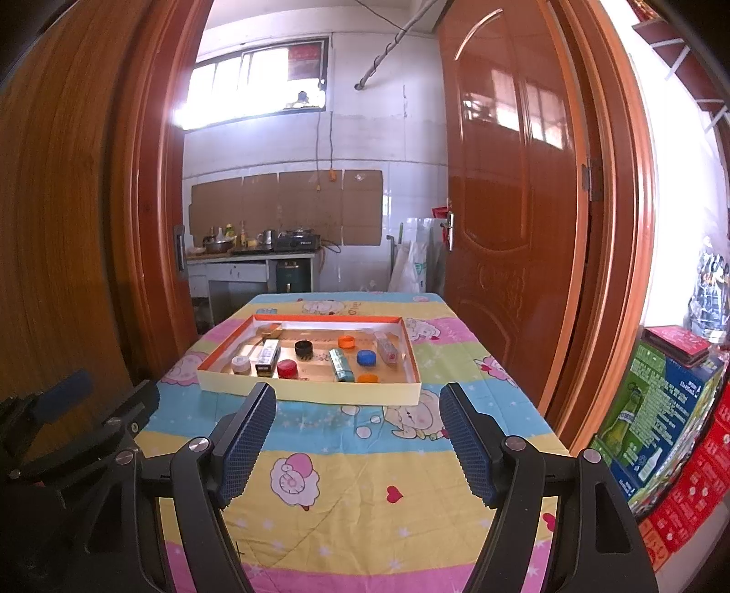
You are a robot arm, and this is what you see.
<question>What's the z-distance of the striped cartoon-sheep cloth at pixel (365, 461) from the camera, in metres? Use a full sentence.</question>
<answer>From where the picture was taken, the striped cartoon-sheep cloth at pixel (365, 461) is about 0.247 metres away.</answer>
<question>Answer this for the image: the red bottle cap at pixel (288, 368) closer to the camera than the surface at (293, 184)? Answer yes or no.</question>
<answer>yes</answer>
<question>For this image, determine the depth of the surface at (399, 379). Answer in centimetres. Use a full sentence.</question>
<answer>The camera sees the surface at (399, 379) at a depth of 38.9 centimetres.</answer>
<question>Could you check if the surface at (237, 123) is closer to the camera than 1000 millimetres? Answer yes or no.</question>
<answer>no</answer>
